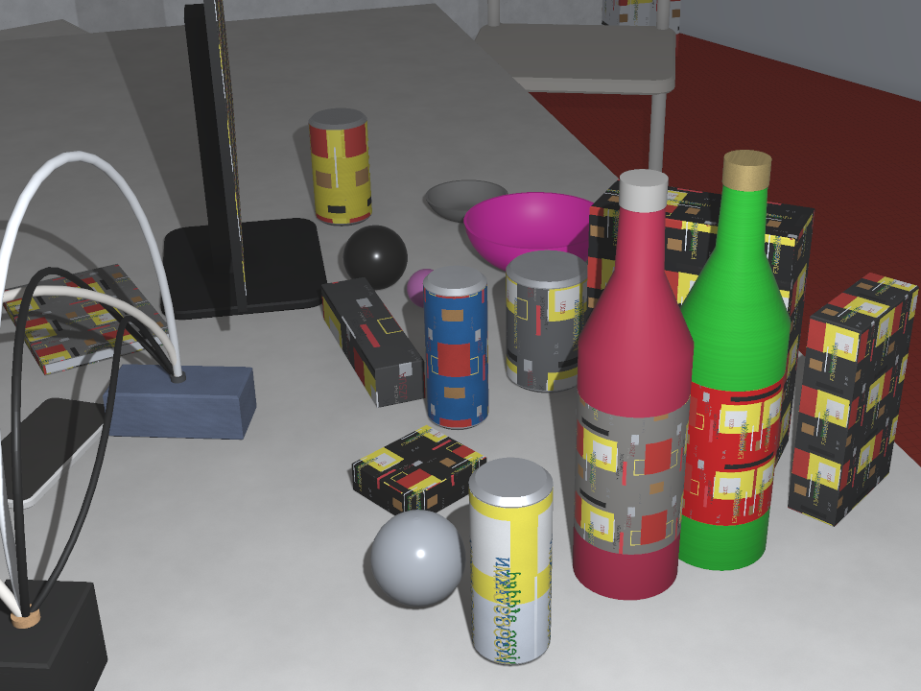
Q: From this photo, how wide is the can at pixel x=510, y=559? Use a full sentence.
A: The true width of the can at pixel x=510, y=559 is 0.05m.
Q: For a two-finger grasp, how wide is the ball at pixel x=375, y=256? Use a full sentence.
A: The span of the ball at pixel x=375, y=256 from edge to edge is 0.06m.
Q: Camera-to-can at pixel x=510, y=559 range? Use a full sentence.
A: The can at pixel x=510, y=559 appears at a camera distance of 0.83m.
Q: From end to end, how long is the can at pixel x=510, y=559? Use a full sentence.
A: Along its longest axis, the can at pixel x=510, y=559 measures 0.14m.
